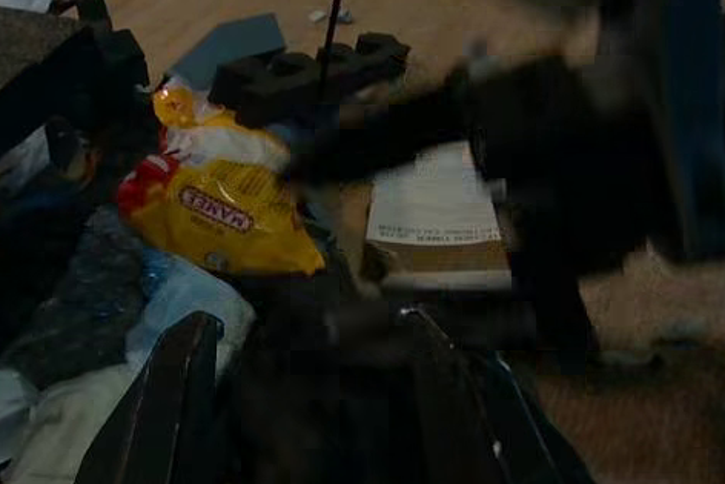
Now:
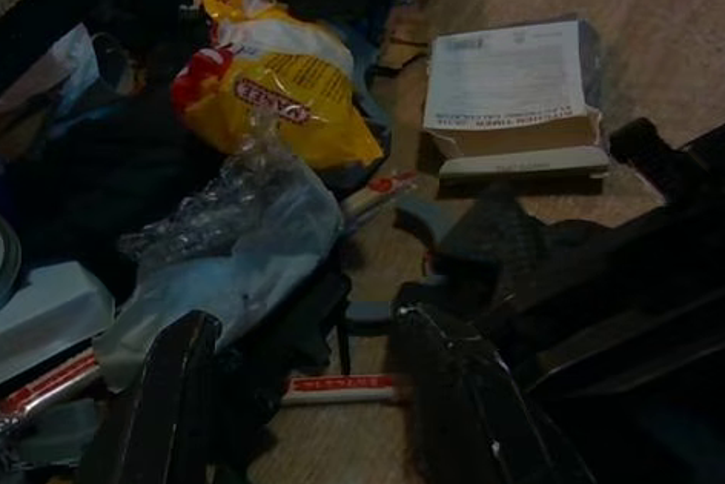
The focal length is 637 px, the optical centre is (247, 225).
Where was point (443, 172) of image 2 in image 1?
[384, 284]
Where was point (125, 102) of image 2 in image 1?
[74, 190]
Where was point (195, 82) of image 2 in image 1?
[142, 188]
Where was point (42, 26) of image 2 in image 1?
out of view
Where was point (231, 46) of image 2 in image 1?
[178, 152]
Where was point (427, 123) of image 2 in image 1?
[370, 234]
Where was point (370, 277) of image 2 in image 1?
hidden
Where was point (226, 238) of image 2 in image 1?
hidden
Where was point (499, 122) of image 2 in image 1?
[438, 239]
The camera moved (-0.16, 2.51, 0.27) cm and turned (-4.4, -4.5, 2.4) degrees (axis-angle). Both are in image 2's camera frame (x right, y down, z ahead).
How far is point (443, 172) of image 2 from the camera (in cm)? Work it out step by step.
In image 1: (384, 284)
Lens distortion: small
With the camera's turn undone = (384, 284) rotated by (4.4, 4.5, -2.4) degrees = (438, 229)
Shift in y = 229 - 172 = 57 px
Pixels from centre = 229 - 225 = 4 px
Depth = (focal length * move down - pixels from centre * move ahead) / shift = (637 * 2.51 - 4 * 0.27) / 57 = (1598.87 - 1.08) / 57 = 1597.79 / 57 = 28.0 cm
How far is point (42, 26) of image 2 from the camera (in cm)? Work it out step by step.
In image 1: out of view, so can't triangulate
Depth ≈ 21.4 cm
